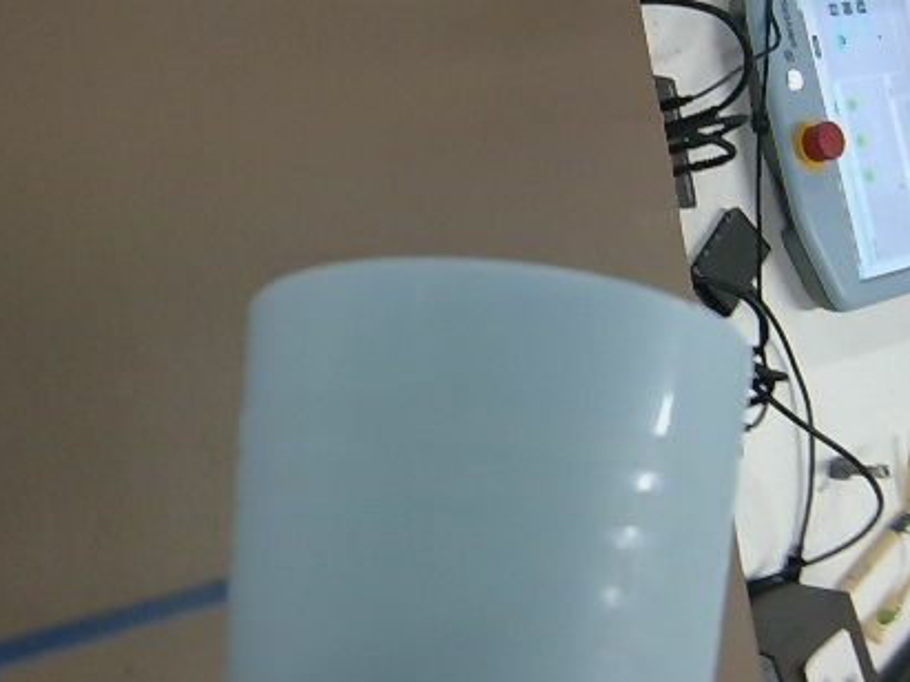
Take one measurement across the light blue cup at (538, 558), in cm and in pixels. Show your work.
Real size ≈ 6.3 cm
Edge pixels: (236, 538), (724, 571)
Size in pixels = √((724 - 236)² + (571 - 538)²) = 489 px
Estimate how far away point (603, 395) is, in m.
0.117
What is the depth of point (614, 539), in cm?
11.7
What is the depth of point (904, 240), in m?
0.784
